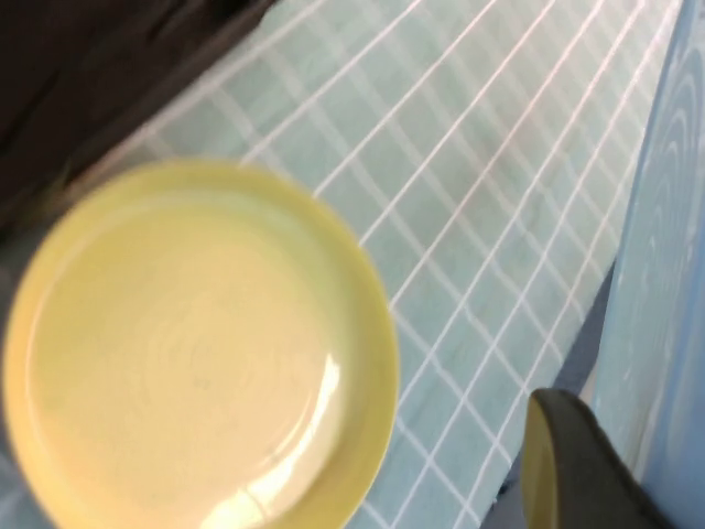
From the camera's point of view, is the yellow plate at 187,353 or the surface at 388,19 farther away? Answer in a sentence.
Of the surface at 388,19 and the yellow plate at 187,353, the more remote from the camera is the surface at 388,19.
For this image, determine the depth of the surface at 421,45. Tell me briefly.
The depth of the surface at 421,45 is 0.484 m.
Identify whichever of the surface at 259,373 and the surface at 446,152 lies farther from the camera. Answer in a sentence.
For the surface at 259,373 versus the surface at 446,152, the deeper object is the surface at 446,152.
